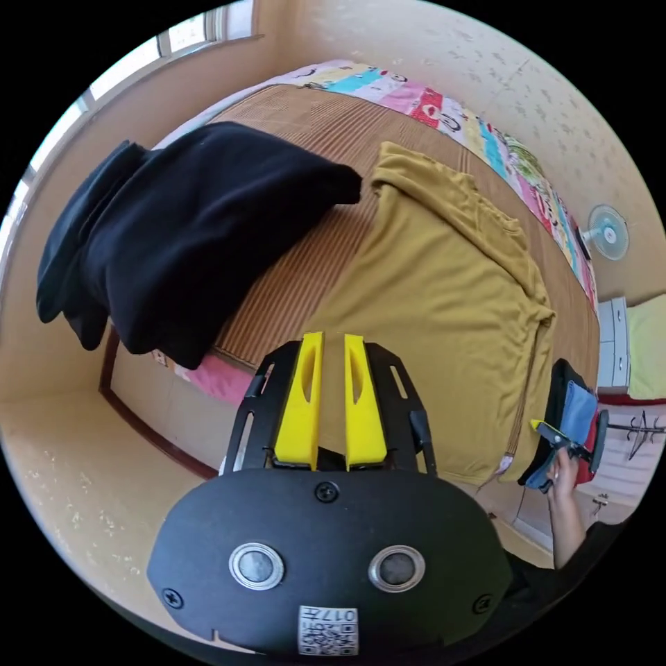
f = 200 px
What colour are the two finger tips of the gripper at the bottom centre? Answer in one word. Yellow
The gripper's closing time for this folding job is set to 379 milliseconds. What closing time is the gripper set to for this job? 379 milliseconds
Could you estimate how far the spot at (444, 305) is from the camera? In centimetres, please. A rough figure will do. It's 29 cm away.
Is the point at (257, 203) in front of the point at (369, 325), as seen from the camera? Yep.
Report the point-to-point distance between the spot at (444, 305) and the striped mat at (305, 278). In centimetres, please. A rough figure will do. roughly 22 cm
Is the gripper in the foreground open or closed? Slightly open
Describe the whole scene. A bedroom is seen through a round fisheye view, with a bed covered by a brown striped mat and a colourful sheet. A black garment and a mustard-coloured garment lie on the bed, and more folded cloth is near a person's hand holding a second gripper on the right. Windows are at the upper left and a small fan is on the right.
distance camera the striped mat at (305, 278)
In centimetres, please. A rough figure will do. The depth is 27 cm.
